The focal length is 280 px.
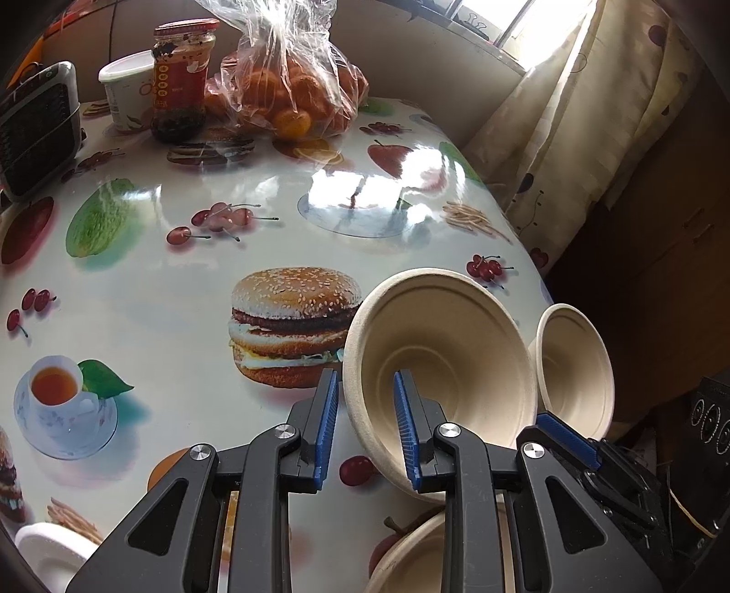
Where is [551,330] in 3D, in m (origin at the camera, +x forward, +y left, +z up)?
(0.210, -0.169, -0.022)

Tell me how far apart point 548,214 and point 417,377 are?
42.7cm

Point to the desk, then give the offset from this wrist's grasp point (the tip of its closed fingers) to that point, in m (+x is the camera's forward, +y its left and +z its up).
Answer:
(159,296), offset (0.015, 0.129, 0.041)

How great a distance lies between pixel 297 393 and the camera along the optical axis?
0.153 m

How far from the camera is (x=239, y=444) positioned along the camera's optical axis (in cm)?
12.7

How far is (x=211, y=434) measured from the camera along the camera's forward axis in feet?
0.407

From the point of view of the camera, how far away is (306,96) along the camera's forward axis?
0.750 feet

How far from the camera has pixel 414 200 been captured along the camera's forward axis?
27.9 cm

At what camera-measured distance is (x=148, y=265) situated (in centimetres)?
14.9

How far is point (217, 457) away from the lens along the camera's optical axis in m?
0.066

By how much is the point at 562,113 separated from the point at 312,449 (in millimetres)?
535

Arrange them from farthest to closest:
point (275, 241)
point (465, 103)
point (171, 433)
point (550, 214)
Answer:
point (465, 103)
point (550, 214)
point (275, 241)
point (171, 433)

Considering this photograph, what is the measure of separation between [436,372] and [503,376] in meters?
0.047

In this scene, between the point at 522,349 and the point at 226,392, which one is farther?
the point at 522,349

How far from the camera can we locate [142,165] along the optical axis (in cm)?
18.0

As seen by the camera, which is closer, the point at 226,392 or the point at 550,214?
the point at 226,392

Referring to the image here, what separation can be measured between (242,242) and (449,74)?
55.3cm

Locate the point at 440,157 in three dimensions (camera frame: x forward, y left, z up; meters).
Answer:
(0.342, -0.107, 0.207)

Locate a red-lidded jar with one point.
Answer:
(180,82)
